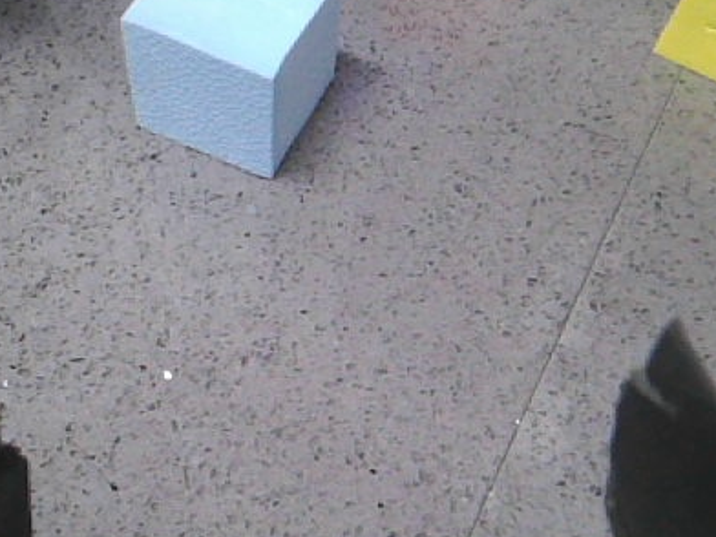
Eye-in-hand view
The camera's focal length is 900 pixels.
How much distance separates the camera from the spot at pixel (461, 64)? (Unit: cm) Round it.
38 centimetres
What's the 3D distance the spot at pixel (227, 79) to the spot at pixel (517, 313)? (Unit: cm) Round it.
13 centimetres
What is the depth value of the spot at pixel (274, 461)? (Unit: cm) Round it.
29 centimetres
What's the spatial distance between the spot at pixel (168, 125) and the spot at pixel (461, 64)? (Unit: cm) Round it.
13 centimetres
What distance separates the spot at pixel (517, 313) from the camera? (Unit: cm) Round it.
33 centimetres
Give me the depth of the spot at pixel (227, 79). (Unit: cm) Round it.
30 centimetres
